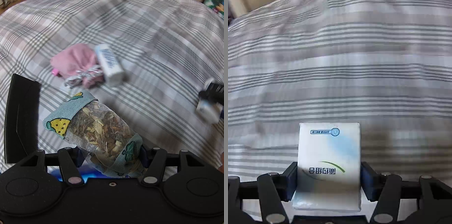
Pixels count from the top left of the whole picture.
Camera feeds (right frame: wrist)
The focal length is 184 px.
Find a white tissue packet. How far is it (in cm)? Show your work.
Position in the image: (329, 155)
Endpoints: (326, 209), (327, 122)
Apparent span = √((327 - 326)² + (209 - 122)²) = 87 px
Actual span ≈ 6.1 cm
Depth = focal length × actual span / apparent span = 184 × 6.1 / 87 = 12.9 cm
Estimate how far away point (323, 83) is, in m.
0.32
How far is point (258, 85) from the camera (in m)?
0.35
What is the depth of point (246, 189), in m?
0.08
